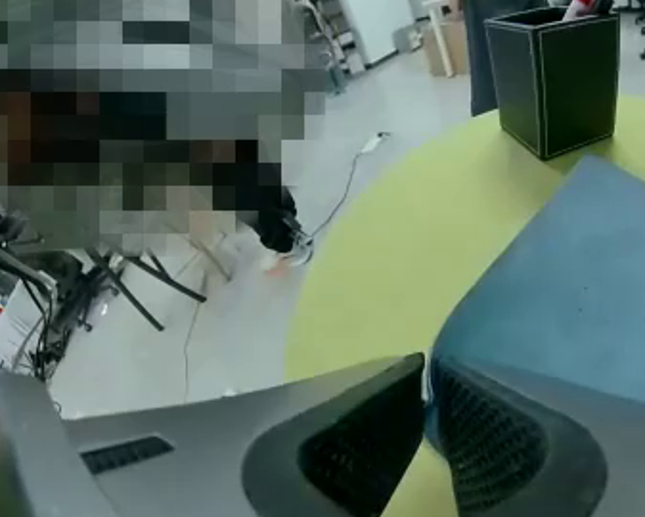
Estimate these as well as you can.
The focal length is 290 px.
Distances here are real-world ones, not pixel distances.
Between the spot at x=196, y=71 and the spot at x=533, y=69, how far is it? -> Measured in 3D, the distance from the spot at x=533, y=69 to the spot at x=196, y=71 is 21.5 centimeters.
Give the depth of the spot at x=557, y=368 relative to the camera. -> In this image, the depth of the spot at x=557, y=368 is roughly 10.7 centimeters.
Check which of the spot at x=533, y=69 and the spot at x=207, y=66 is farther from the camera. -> Out of the spot at x=533, y=69 and the spot at x=207, y=66, the one further from the camera is the spot at x=533, y=69.
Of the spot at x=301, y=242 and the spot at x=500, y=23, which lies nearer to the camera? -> Looking at the spot at x=301, y=242 and the spot at x=500, y=23, the camera sits closer to the spot at x=500, y=23.
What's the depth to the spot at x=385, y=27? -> The spot at x=385, y=27 has a depth from the camera of 384.0 centimeters.
